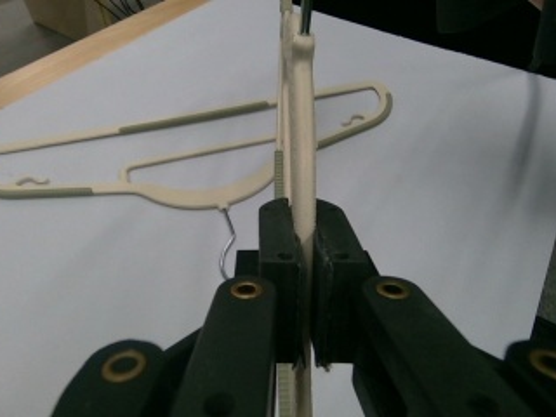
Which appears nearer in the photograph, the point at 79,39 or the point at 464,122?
the point at 464,122

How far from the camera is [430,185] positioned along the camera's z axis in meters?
0.33

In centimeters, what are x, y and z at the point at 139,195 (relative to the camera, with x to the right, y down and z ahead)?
(-11.4, -1.1, 30.6)

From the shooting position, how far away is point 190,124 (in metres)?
0.37

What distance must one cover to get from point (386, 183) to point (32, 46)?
6.282ft

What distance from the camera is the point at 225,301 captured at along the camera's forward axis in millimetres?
69

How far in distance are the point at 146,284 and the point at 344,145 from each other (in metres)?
0.21

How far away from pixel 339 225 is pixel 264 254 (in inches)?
0.91

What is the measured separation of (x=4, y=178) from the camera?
31.2 centimetres

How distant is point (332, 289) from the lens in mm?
80

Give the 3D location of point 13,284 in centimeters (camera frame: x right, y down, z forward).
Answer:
(-18.3, 5.2, 25.0)

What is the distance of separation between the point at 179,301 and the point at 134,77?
28.6cm

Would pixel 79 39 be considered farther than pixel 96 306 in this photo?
Yes

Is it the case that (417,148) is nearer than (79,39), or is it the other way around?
(417,148)

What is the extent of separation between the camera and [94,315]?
23.9cm

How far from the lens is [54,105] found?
1.244 ft

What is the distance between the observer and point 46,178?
0.32 meters

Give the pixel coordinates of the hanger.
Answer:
(299, 131)
